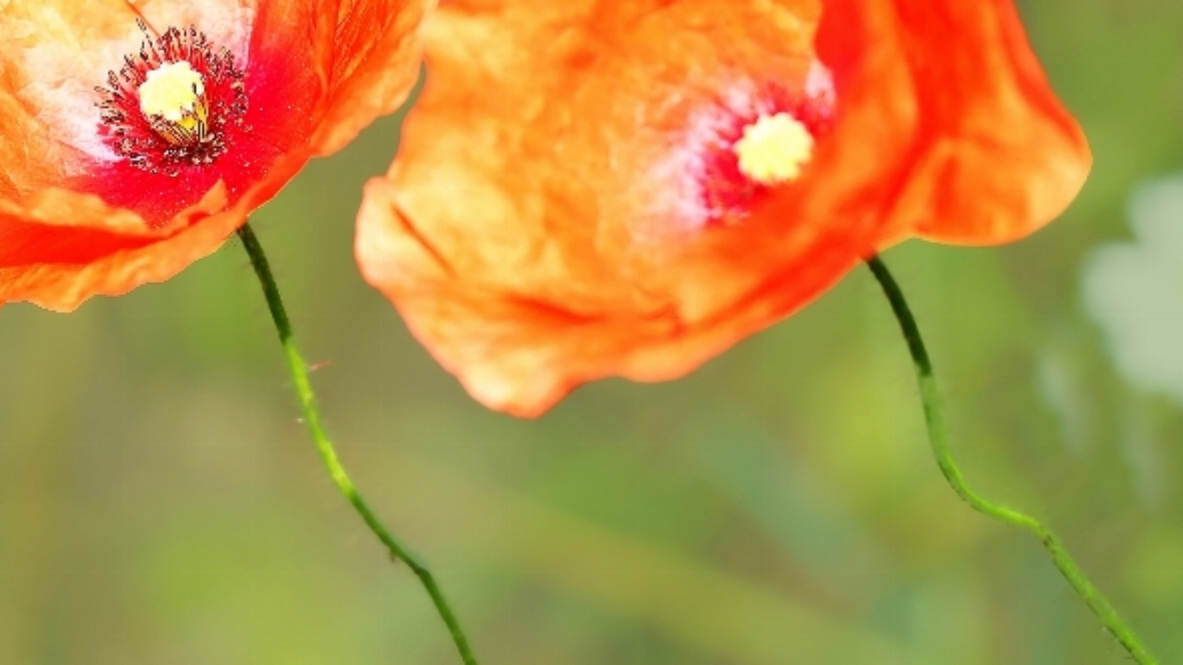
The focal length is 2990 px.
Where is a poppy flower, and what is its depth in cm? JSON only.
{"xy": [705, 79], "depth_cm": 30.4}
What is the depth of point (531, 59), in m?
0.29
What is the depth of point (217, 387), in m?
0.51
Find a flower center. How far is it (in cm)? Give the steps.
Pixel: (173, 103)
Endpoints: (113, 147), (229, 57)
Apparent size = √((229 − 113)² + (147 − 57)²) = 147 px
Actual size ≈ 1.6 cm
Distance from the camera = focal length × actual size ÷ apparent size = 2990 × 1.6 ÷ 147 = 32.5 cm
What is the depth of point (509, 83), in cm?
28.6
